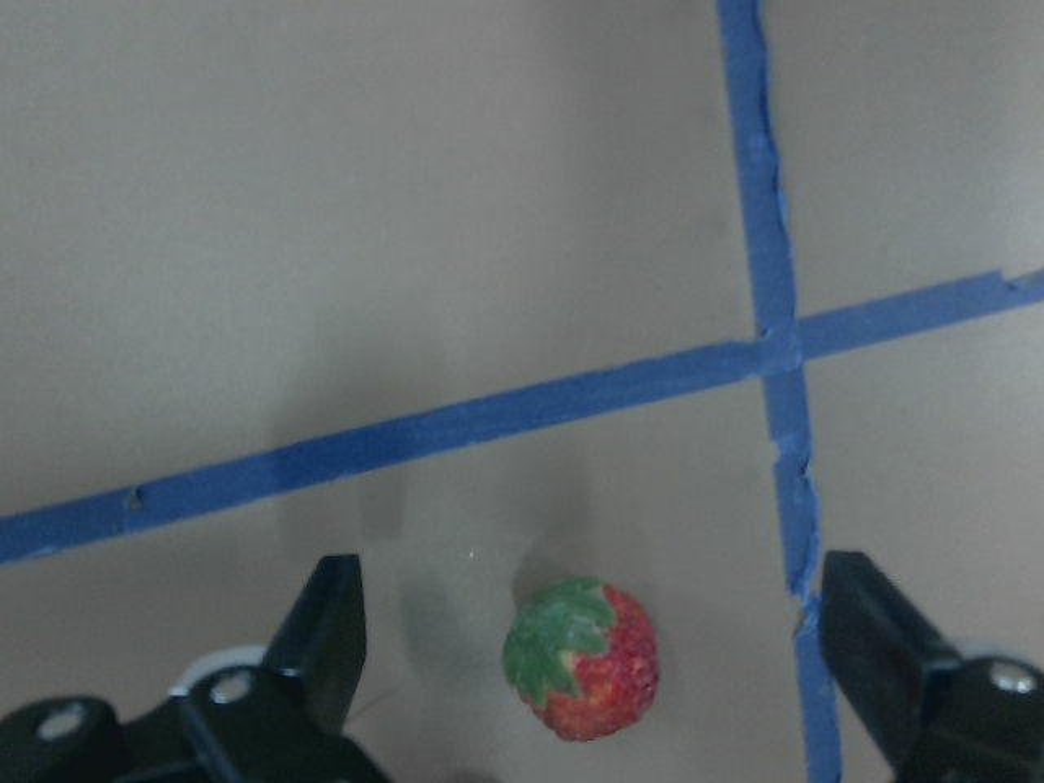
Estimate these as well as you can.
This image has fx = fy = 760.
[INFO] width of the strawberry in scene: 3.1 cm
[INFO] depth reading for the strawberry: 14.5 cm
